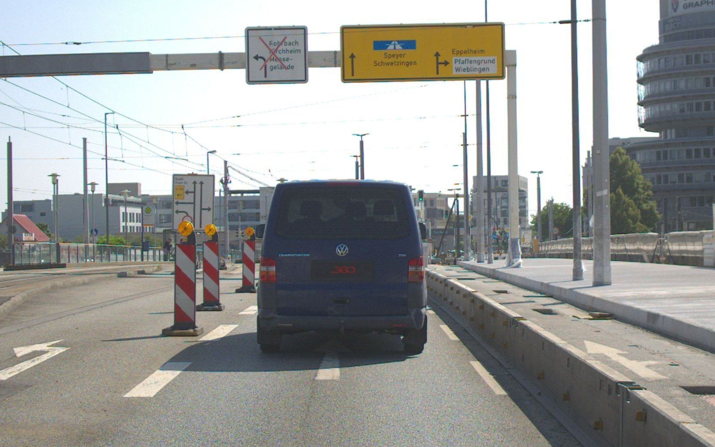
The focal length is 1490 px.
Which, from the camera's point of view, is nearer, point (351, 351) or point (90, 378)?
point (90, 378)

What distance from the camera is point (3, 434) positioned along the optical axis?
9560mm

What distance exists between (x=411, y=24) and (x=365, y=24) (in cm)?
166

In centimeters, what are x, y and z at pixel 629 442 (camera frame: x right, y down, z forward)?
(162, 130, 888)

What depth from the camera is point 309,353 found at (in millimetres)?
16450

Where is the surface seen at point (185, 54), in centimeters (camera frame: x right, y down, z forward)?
(-613, -597, 5306)

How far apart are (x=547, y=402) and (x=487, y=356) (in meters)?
4.31

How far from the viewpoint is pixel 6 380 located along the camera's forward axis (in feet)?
44.9

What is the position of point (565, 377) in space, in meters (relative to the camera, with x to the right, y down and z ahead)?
(1.64, 1.20, 11.67)

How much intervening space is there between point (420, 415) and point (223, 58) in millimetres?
42490

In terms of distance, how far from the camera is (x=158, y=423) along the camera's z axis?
11.0 metres

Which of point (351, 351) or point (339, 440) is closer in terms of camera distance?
point (339, 440)

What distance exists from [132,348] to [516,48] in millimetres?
37132

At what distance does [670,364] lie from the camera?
51.0ft

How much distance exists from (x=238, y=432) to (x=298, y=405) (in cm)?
149

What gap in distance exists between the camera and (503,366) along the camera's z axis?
15304 millimetres

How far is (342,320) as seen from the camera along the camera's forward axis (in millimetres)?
15361

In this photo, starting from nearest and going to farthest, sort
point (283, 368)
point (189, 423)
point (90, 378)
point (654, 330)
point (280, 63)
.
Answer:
point (189, 423)
point (90, 378)
point (283, 368)
point (654, 330)
point (280, 63)

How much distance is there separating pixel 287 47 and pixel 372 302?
38.1 meters

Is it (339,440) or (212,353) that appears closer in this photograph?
(339,440)

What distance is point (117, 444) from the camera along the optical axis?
9915mm

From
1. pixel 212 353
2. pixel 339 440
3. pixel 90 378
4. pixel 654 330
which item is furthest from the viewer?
pixel 654 330

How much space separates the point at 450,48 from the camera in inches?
2071
